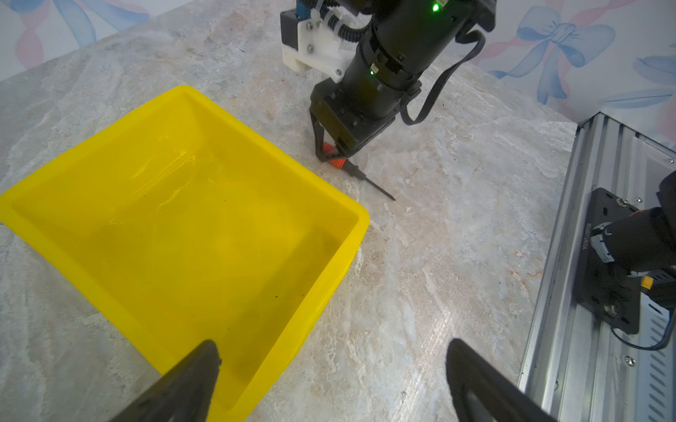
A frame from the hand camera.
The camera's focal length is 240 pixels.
For the TCP to aim directly at the bin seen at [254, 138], the required in-plane correction is 75 millimetres left and 46 millimetres up.
